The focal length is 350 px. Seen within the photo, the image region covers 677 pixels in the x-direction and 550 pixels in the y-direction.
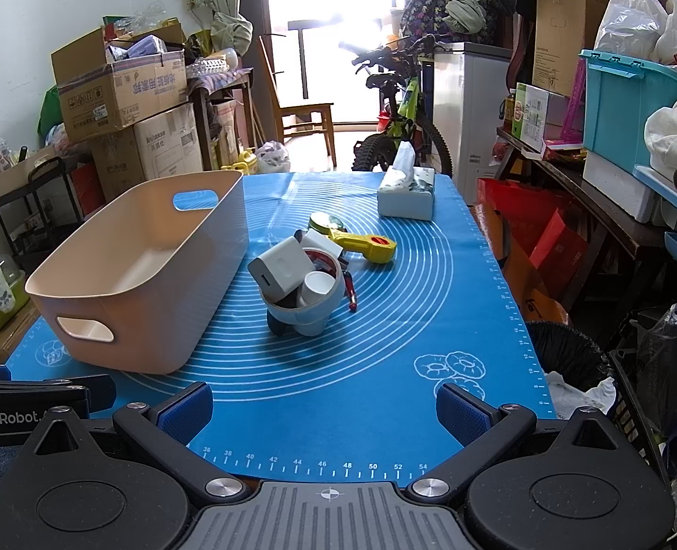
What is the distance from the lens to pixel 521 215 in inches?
41.95

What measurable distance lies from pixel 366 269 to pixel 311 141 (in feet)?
8.516

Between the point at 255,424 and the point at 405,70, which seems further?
the point at 405,70

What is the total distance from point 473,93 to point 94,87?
4.833ft

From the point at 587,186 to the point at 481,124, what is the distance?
0.817 metres

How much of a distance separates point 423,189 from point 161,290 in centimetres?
42.1

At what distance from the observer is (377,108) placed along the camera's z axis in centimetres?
314.1

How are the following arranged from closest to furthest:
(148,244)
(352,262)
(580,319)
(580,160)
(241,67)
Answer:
(352,262), (148,244), (580,319), (580,160), (241,67)

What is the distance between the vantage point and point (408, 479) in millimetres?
226

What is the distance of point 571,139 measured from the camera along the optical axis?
2.692 feet

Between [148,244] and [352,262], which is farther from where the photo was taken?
[148,244]

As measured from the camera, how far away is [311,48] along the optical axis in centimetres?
276.3

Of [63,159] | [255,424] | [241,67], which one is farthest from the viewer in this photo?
[241,67]

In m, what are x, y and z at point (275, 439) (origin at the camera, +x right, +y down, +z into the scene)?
(-0.051, 0.133, 0.261)

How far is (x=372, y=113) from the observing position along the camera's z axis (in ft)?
10.432

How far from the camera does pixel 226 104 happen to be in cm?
165.6

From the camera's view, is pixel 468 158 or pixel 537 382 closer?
pixel 537 382

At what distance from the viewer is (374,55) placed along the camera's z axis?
1.293 metres

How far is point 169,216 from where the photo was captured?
1.682 ft

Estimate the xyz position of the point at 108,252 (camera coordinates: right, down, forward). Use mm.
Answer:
(-325, -38, 421)

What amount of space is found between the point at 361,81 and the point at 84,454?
11.515 feet

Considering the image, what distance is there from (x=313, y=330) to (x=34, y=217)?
1.353 m

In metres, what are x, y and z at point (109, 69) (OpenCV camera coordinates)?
(-0.676, -0.643, 0.757)
